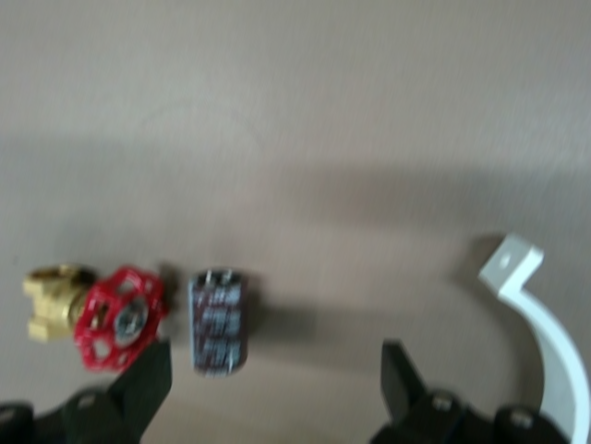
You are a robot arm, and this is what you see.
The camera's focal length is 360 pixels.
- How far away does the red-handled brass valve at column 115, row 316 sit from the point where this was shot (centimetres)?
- About 16.4 centimetres
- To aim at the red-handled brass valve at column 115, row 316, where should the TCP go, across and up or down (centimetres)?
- 7.4 centimetres left, 2.0 centimetres up
